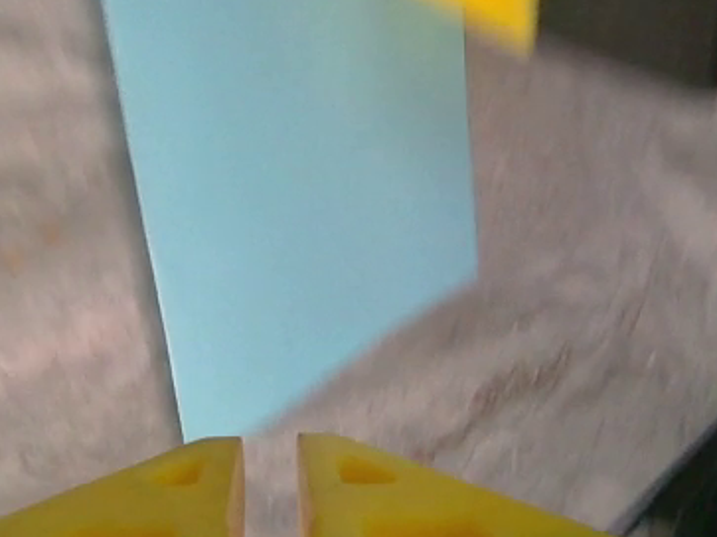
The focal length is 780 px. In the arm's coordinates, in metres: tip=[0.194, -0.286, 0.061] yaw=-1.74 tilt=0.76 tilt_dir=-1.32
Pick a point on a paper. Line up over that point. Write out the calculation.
Paper: pixel (283, 66)
Spot straight below the gripper: (67, 354)
Offset right in the picture ~ 0.049 m
Offset up in the picture ~ 0.048 m
Picture right, in the arm's axes = (cos(yaw), sin(yaw)) = (cos(-1.74), sin(-1.74)) = (-0.168, -0.986)
Picture up, in the arm's axes = (-sin(yaw), cos(yaw)) = (0.986, -0.168)
Move = offset right * picture right + offset up * picture up = 0.049 * (-0.168, -0.986) + 0.048 * (0.986, -0.168) = (0.039, -0.056) m
Goal = tip + move = (0.194, -0.286) + (0.039, -0.056) = (0.233, -0.342) m
Distance to move = sqrt(0.039**2 + (-0.056)**2) = 0.068 m
Lined up to begin with (within 0.02 m)? 0.068 >= 0.02, so no
